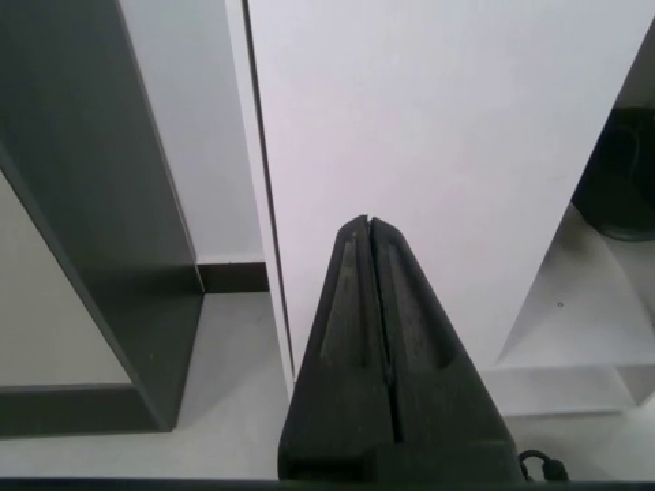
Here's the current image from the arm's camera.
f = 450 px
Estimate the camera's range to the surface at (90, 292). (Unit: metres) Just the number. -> 0.418
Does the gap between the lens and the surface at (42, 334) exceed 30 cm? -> yes
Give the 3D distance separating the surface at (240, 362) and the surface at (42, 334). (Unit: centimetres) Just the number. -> 31.4
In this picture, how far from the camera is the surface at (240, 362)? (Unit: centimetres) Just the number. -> 71.1
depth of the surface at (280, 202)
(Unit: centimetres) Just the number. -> 34.4
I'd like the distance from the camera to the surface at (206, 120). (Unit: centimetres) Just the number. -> 58.2
